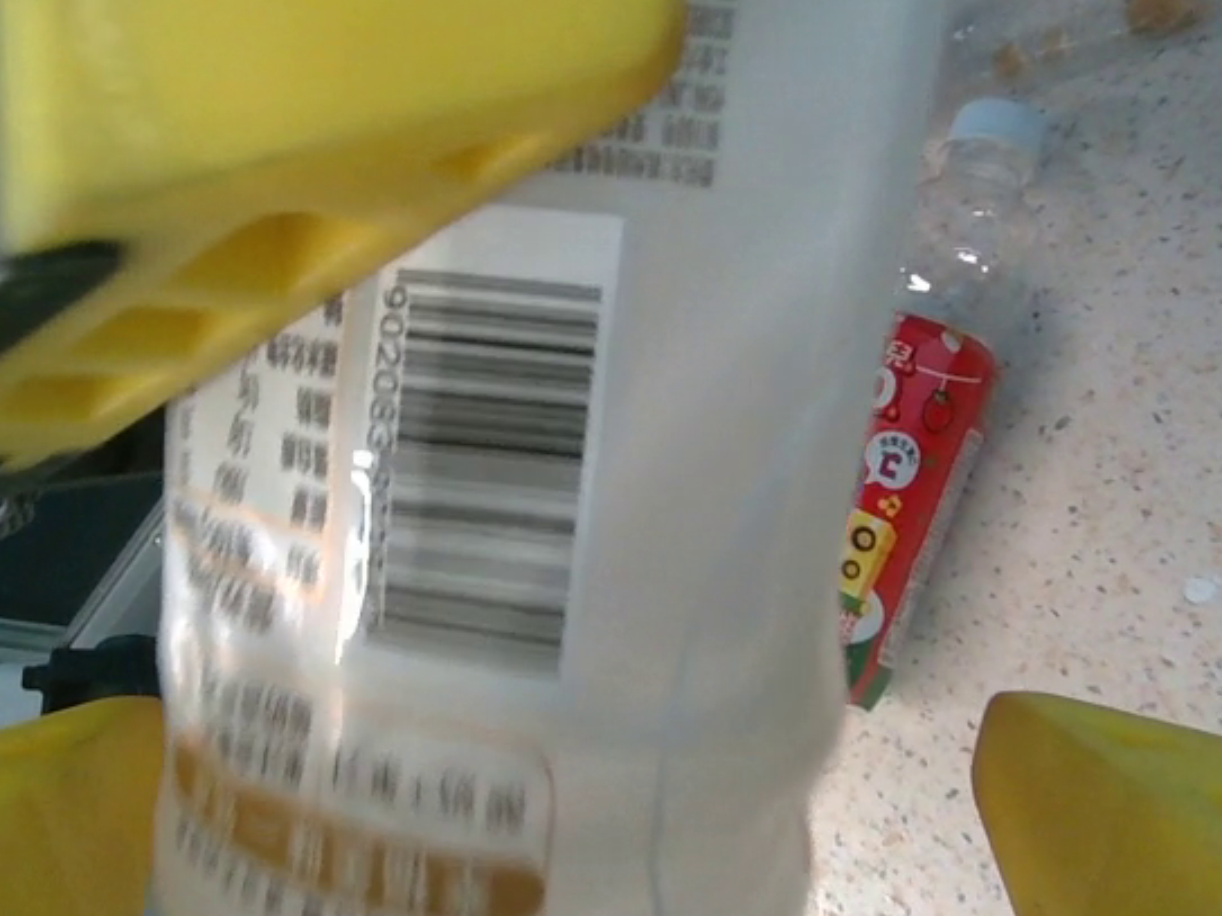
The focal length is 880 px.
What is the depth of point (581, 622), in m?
0.066
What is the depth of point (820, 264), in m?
0.066
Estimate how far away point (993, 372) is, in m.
0.278
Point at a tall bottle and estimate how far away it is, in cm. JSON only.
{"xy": [959, 280], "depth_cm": 32.9}
